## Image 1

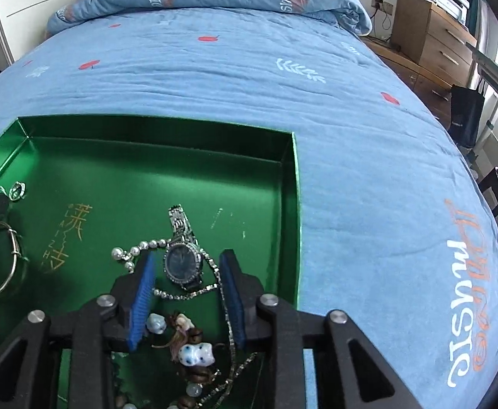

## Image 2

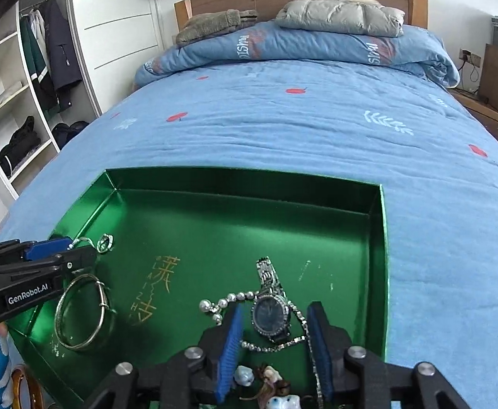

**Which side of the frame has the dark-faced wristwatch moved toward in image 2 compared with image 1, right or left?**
right

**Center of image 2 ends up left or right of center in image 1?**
left

